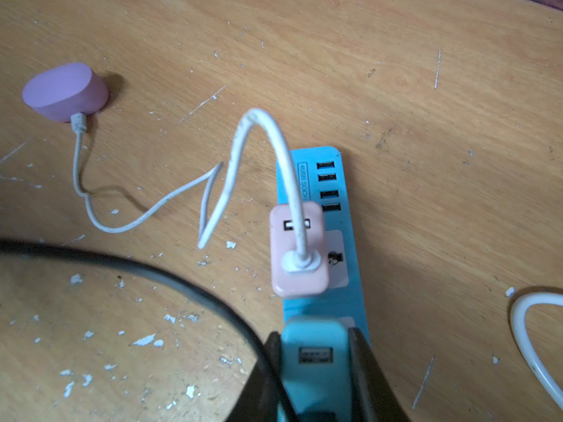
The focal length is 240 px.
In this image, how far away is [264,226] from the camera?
19.2 centimetres

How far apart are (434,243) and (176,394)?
0.21 m

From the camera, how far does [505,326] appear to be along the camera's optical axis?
0.15 m

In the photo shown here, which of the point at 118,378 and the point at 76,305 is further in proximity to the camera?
the point at 76,305

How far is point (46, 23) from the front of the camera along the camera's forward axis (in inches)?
12.40

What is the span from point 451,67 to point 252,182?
0.23m

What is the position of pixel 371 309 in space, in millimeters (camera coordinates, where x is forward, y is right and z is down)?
(161, 65, 65)

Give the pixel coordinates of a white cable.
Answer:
(75, 164)

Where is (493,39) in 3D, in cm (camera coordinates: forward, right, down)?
(23.2, 23.3, -17.5)

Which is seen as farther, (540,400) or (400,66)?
(400,66)

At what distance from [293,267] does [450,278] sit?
0.14 metres

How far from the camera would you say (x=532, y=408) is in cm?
13.1

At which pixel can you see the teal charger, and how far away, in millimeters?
(313, 336), 78 millimeters

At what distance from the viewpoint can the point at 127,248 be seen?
0.20m

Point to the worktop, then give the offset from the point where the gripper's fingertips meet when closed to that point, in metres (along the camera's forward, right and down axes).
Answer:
(477, 146), offset (0.098, 0.165, -0.104)

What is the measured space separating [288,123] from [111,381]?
22.4cm

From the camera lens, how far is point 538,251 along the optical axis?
0.518 ft

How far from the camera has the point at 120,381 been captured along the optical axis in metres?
0.17

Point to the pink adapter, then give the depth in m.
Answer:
[280,238], 0.104 m

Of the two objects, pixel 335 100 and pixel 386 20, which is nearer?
pixel 335 100

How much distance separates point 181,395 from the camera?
163 millimetres

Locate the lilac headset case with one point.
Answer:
(61, 89)
